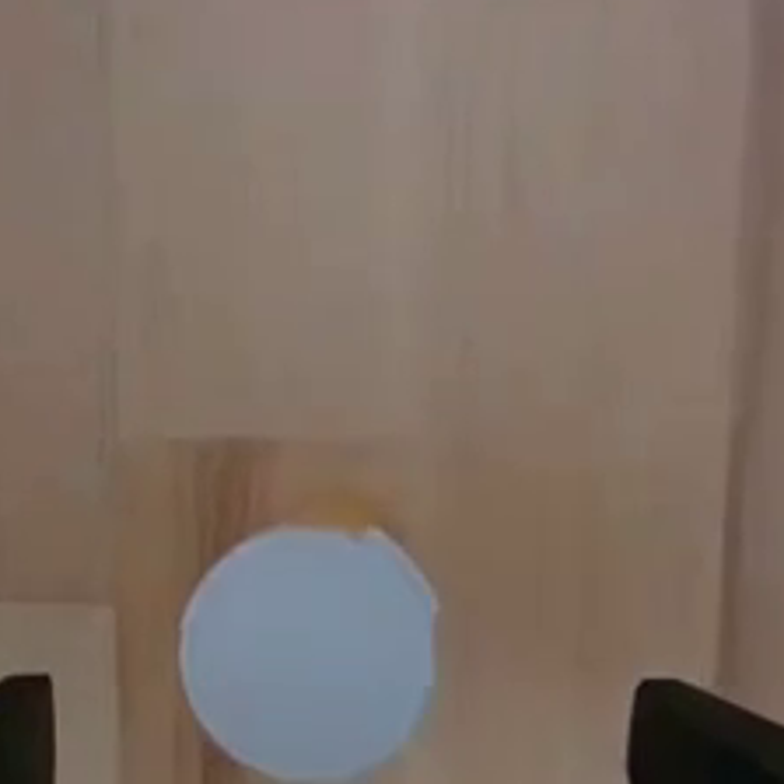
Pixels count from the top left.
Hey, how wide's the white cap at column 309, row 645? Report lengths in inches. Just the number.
1.1
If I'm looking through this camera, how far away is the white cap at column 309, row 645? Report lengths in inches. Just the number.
4.7
